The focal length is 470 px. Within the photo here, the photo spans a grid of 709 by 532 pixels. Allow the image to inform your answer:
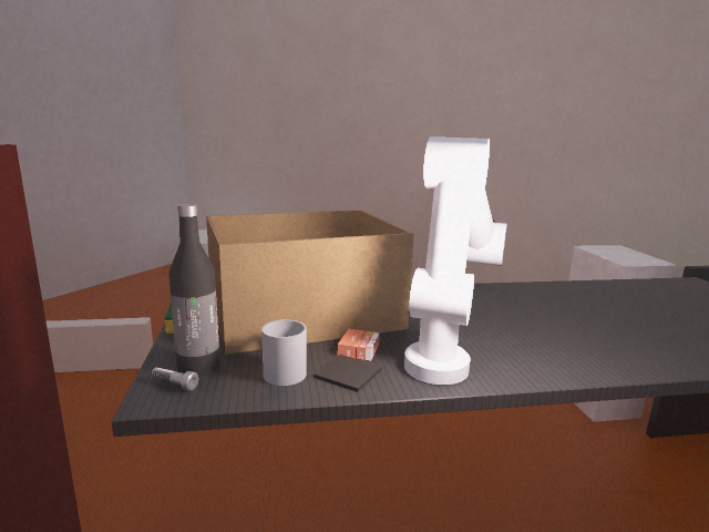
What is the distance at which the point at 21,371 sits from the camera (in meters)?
1.118

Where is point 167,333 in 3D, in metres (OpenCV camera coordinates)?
(-0.397, 0.143, 1.009)

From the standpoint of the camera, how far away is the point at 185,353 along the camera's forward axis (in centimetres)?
83.0

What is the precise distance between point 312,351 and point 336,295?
0.407 ft

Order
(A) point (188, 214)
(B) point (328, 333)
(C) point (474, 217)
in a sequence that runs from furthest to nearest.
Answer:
1. (B) point (328, 333)
2. (C) point (474, 217)
3. (A) point (188, 214)

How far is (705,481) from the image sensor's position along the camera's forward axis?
6.455ft

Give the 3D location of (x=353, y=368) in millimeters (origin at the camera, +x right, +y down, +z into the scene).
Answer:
(-1, 189, 873)

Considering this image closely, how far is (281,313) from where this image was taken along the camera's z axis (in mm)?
948

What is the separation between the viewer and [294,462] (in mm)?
2009

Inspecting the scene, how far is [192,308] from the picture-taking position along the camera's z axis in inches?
31.76

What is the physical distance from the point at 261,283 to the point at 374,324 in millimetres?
269

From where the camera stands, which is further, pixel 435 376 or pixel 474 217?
pixel 474 217

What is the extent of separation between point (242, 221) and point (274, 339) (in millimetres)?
452

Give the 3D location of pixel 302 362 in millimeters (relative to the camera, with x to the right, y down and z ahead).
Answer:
(-91, 171, 835)

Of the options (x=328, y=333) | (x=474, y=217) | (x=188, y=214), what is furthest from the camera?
(x=328, y=333)

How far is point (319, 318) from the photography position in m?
0.982

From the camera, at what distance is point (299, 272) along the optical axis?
36.92 inches

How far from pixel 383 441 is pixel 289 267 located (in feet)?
4.887

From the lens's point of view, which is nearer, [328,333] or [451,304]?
[451,304]

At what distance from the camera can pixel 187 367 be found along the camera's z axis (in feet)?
2.748

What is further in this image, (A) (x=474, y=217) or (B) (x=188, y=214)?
(A) (x=474, y=217)

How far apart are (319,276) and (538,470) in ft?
5.219

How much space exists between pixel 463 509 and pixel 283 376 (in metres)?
1.324
